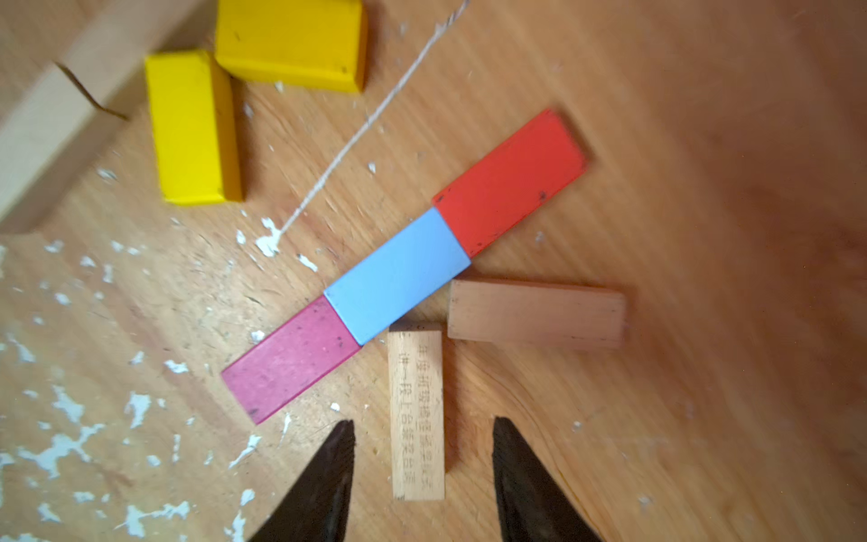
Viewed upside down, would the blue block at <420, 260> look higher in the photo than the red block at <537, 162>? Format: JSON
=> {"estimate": "yes"}
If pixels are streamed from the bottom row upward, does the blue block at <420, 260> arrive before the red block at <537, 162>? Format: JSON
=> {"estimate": "yes"}
